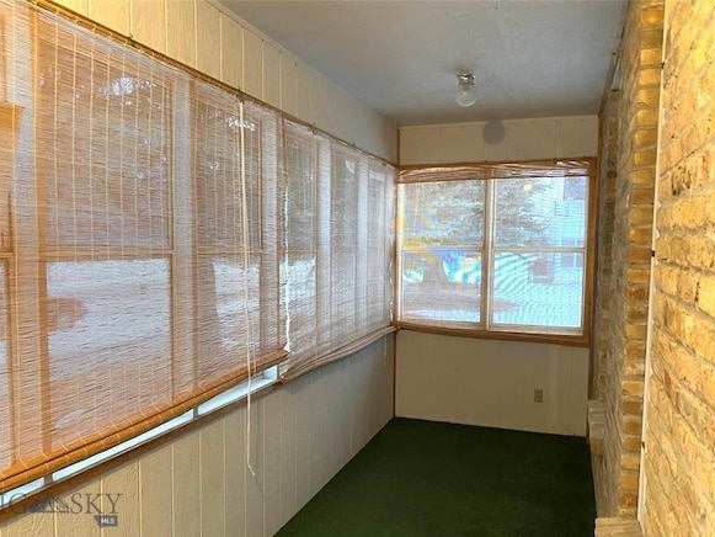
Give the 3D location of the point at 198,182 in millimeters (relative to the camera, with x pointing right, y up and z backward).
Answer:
(-604, 325, -2048)

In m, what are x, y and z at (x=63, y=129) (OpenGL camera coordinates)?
(-0.81, 0.38, -1.49)

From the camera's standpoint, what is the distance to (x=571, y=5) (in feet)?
7.11

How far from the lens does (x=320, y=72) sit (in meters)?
3.05

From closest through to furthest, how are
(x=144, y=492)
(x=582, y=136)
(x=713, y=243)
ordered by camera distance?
(x=713, y=243) < (x=144, y=492) < (x=582, y=136)

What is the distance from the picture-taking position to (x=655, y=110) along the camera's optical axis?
1.71m

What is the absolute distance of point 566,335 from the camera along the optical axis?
161 inches

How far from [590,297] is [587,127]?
1277 mm

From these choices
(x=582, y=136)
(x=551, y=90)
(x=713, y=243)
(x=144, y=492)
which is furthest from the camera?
(x=582, y=136)

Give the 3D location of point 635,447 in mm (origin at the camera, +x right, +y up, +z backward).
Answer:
(936, -602, -1786)

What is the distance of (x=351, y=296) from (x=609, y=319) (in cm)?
157

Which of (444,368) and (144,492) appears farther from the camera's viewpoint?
(444,368)

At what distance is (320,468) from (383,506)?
0.44m

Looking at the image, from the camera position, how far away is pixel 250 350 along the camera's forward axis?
2.41m

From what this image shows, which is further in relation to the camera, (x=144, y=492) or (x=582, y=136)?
(x=582, y=136)

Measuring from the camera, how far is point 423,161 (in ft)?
14.6

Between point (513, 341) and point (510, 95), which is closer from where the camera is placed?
point (510, 95)

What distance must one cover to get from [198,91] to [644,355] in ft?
6.03

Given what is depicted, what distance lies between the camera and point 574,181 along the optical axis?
4.01m

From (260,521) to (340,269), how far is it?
148 cm

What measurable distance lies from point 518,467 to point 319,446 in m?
1.41

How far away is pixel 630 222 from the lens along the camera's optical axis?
184 cm

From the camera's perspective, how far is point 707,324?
1.04m
